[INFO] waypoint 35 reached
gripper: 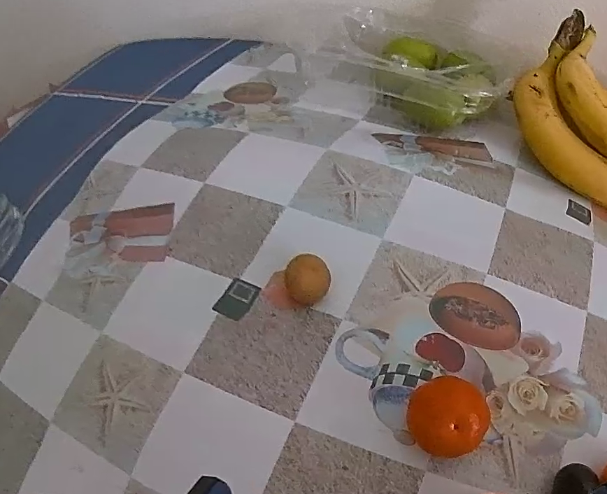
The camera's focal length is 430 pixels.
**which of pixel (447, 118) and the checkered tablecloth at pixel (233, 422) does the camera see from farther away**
pixel (447, 118)

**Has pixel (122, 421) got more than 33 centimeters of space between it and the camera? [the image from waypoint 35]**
No.

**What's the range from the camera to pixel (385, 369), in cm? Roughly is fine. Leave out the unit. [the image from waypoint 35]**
21

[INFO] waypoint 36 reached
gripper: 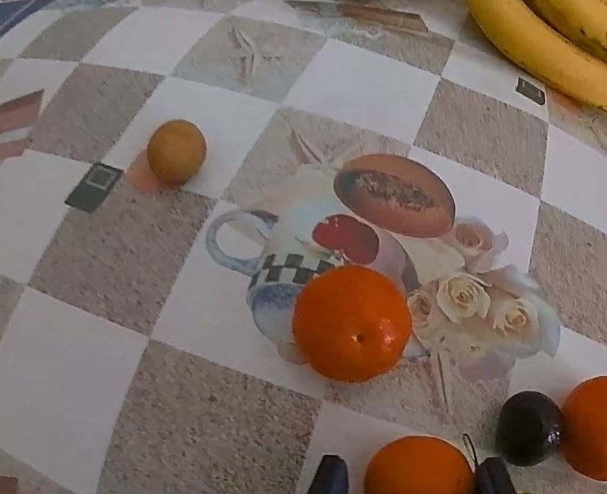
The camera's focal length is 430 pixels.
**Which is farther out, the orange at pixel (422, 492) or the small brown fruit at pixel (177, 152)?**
small brown fruit

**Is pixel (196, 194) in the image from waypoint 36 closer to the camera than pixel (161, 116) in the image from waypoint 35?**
Yes.

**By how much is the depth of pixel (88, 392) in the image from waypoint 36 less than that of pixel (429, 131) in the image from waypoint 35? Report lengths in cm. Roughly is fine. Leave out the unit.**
20

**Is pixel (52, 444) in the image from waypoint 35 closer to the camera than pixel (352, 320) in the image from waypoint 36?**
No.

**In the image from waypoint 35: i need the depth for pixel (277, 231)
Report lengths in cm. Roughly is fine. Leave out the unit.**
27

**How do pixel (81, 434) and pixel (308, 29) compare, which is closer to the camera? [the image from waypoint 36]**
pixel (81, 434)

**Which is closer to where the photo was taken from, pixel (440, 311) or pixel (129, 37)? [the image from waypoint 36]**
pixel (440, 311)

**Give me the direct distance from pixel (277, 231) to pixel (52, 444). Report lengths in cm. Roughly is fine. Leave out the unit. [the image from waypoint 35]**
19

